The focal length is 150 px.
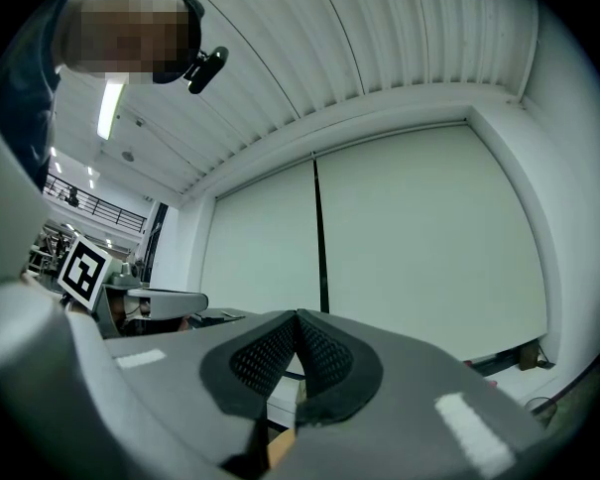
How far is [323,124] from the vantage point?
1.26 m

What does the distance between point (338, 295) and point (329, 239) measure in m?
0.44

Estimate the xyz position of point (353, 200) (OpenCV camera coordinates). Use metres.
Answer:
(0.445, -0.324, 1.180)

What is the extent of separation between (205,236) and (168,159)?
4.395ft

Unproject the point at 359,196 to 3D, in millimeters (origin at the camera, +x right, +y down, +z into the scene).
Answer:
(492, -355, 1161)

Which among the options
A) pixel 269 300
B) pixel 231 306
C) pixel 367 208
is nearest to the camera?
pixel 367 208

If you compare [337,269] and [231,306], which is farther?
[231,306]

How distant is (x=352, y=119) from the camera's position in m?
1.15

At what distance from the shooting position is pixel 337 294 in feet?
3.48

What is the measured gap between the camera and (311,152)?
1.47m

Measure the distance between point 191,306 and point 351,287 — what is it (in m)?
1.05

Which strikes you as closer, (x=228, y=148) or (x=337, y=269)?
(x=337, y=269)

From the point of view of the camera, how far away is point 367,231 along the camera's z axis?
1066 mm

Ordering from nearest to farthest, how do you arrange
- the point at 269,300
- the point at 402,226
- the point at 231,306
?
the point at 402,226
the point at 269,300
the point at 231,306

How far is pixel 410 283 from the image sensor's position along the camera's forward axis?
0.83 m

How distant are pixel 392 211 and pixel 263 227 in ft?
3.94

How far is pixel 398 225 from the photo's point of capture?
37.87 inches

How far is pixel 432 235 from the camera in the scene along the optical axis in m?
0.82

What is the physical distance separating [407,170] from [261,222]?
1.46m

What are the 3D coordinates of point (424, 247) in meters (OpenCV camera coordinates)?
(0.835, 0.053, 0.834)

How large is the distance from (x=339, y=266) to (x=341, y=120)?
1.37 m

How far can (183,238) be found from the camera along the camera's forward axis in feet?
6.78
